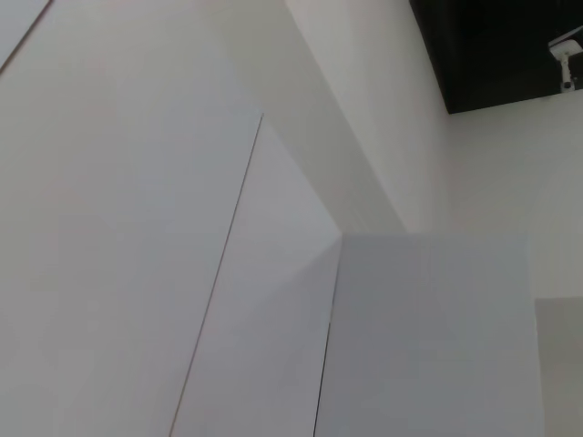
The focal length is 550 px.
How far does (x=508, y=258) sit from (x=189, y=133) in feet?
2.267

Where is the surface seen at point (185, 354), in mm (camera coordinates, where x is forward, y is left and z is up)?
(739, 133, -177)

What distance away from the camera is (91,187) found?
0.628m

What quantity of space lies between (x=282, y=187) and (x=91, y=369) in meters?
0.544

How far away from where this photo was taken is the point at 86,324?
599mm

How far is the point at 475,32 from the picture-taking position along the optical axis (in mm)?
2651

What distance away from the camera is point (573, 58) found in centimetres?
245.8

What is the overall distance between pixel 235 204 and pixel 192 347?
0.808ft

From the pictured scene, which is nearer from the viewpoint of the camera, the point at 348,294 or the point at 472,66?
the point at 348,294

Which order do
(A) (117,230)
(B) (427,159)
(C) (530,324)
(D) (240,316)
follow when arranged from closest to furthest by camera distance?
(A) (117,230) → (D) (240,316) → (C) (530,324) → (B) (427,159)

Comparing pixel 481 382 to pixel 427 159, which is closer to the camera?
pixel 481 382

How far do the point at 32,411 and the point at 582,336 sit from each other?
1.830 metres

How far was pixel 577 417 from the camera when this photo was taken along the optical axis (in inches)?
68.27

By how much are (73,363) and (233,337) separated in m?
0.303

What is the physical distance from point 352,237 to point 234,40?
51.3cm

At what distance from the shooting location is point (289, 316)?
1008 millimetres

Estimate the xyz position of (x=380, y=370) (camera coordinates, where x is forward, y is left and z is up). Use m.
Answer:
(1.060, -0.180, -0.283)

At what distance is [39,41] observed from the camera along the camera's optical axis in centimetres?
59.0

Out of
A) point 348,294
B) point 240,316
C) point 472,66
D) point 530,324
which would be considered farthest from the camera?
point 472,66

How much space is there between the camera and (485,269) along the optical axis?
3.658 ft

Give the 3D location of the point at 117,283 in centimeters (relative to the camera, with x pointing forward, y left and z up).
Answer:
(64.5, 19.5, -7.2)

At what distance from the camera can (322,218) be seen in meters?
1.192

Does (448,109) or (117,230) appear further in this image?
(448,109)
